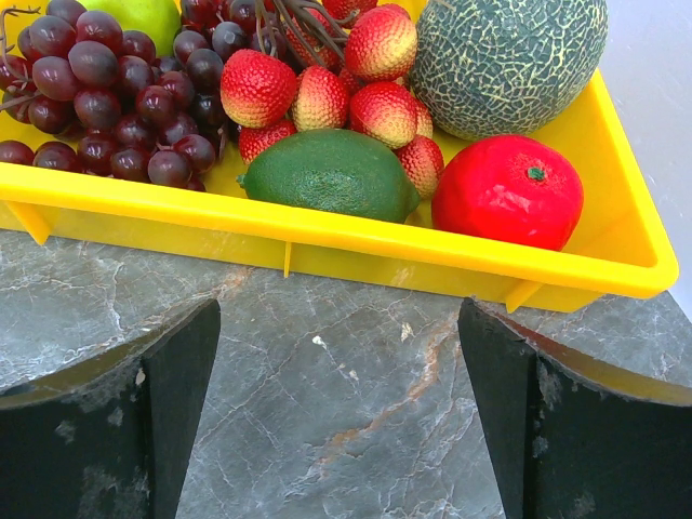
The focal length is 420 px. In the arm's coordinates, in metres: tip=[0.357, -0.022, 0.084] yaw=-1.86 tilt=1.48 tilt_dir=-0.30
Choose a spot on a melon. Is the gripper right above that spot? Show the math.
Melon: pixel (501, 65)
Going straight down, the gripper lands at: (317, 379)
Error right in the image ≈ 0.088 m
Error up in the image ≈ 0.148 m
Image right, in the arm's axes = (cos(yaw), sin(yaw)) = (cos(-1.86), sin(-1.86)) = (-0.285, -0.958)
Image up, in the arm's axes = (-sin(yaw), cos(yaw)) = (0.958, -0.285)
Move = error right * image right + error up * image up = 0.088 * (-0.285, -0.958) + 0.148 * (0.958, -0.285) = (0.117, -0.126) m
New position = tip + move = (0.357, -0.022) + (0.117, -0.126) = (0.474, -0.148) m
Distance to move = sqrt(0.117^2 + (-0.126)^2) = 0.172 m
Lined up (within 0.02 m)? 0.172 >= 0.02, so no
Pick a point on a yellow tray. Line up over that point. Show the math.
Yellow tray: pixel (619, 253)
Going straight down, the gripper lands at: (317, 379)
Error right in the image ≈ 0.154 m
Error up in the image ≈ 0.057 m
Image right, in the arm's axes = (cos(yaw), sin(yaw)) = (cos(-1.86), sin(-1.86)) = (-0.285, -0.958)
Image up, in the arm's axes = (-sin(yaw), cos(yaw)) = (0.958, -0.285)
Move = error right * image right + error up * image up = 0.154 * (-0.285, -0.958) + 0.057 * (0.958, -0.285) = (0.011, -0.164) m
New position = tip + move = (0.357, -0.022) + (0.011, -0.164) = (0.368, -0.186) m
Distance to move = sqrt(0.011^2 + (-0.164)^2) = 0.164 m
Already lined up (within 0.02 m)? 0.164 >= 0.02, so no
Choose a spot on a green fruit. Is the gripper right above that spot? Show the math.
Green fruit: pixel (330, 170)
Going straight down, the gripper lands at: (317, 379)
Error right in the image ≈ -0.002 m
Error up in the image ≈ 0.078 m
Image right, in the arm's axes = (cos(yaw), sin(yaw)) = (cos(-1.86), sin(-1.86)) = (-0.285, -0.958)
Image up, in the arm's axes = (-sin(yaw), cos(yaw)) = (0.958, -0.285)
Move = error right * image right + error up * image up = -0.002 * (-0.285, -0.958) + 0.078 * (0.958, -0.285) = (0.075, -0.020) m
New position = tip + move = (0.357, -0.022) + (0.075, -0.020) = (0.432, -0.042) m
Distance to move = sqrt(0.075^2 + (-0.020)^2) = 0.078 m
Lined up (within 0.02 m)? 0.078 >= 0.02, so no
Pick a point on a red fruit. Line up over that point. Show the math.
Red fruit: pixel (257, 83)
Going straight down, the gripper lands at: (317, 379)
Error right in the image ≈ -0.041 m
Error up in the image ≈ 0.123 m
Image right, in the arm's axes = (cos(yaw), sin(yaw)) = (cos(-1.86), sin(-1.86)) = (-0.285, -0.958)
Image up, in the arm's axes = (-sin(yaw), cos(yaw)) = (0.958, -0.285)
Move = error right * image right + error up * image up = -0.041 * (-0.285, -0.958) + 0.123 * (0.958, -0.285) = (0.130, 0.004) m
New position = tip + move = (0.357, -0.022) + (0.130, 0.004) = (0.487, -0.018) m
Distance to move = sqrt(0.130^2 + 0.004^2) = 0.130 m
Already lined up (within 0.02 m)? 0.130 >= 0.02, so no
